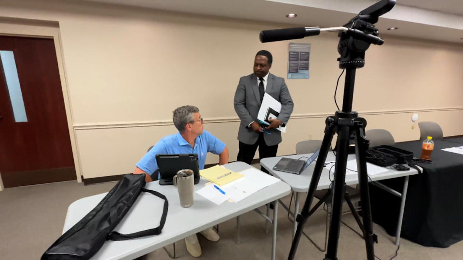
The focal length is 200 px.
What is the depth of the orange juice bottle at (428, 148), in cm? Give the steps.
Edges: (429, 136), (425, 160)
True span: about 20.6 cm
Span in the image = sqrt((429 - 425)^2 + (160 - 136)^2) = 24 px
Distance = focal length * true span / span in the image = 200 * 20.6 / 24 = 171.7 cm
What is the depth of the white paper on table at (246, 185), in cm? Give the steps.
Edges: (228, 201), (274, 177)
True span: about 31.2 cm
Span in the image = sqrt((274 - 228)^2 + (201 - 177)^2) = 52 px
Distance = focal length * true span / span in the image = 200 * 31.2 / 52 = 120.0 cm
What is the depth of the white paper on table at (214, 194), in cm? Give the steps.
Edges: (202, 187), (226, 201)
True span: about 15.1 cm
Span in the image = sqrt((226 - 202)^2 + (201 - 187)^2) = 28 px
Distance = focal length * true span / span in the image = 200 * 15.1 / 28 = 107.9 cm
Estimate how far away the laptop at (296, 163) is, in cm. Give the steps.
Edges: (272, 168), (317, 157)
True span: about 34.5 cm
Span in the image = sqrt((317 - 272)^2 + (168 - 157)^2) = 46 px
Distance = focal length * true span / span in the image = 200 * 34.5 / 46 = 150.0 cm
